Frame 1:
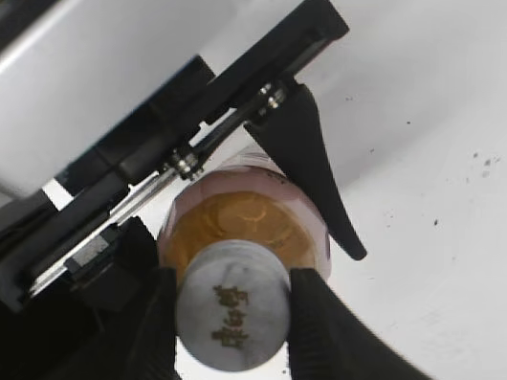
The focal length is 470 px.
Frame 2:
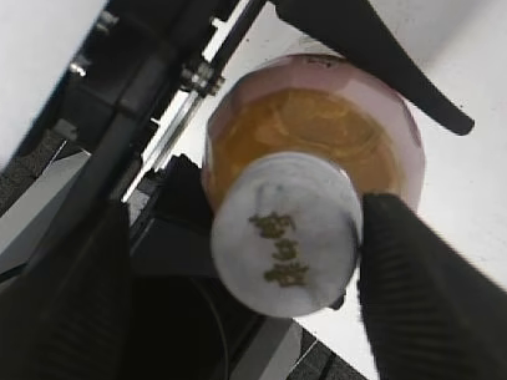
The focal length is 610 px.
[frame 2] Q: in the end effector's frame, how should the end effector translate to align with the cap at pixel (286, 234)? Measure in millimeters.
right by 8 millimetres, then up by 2 millimetres
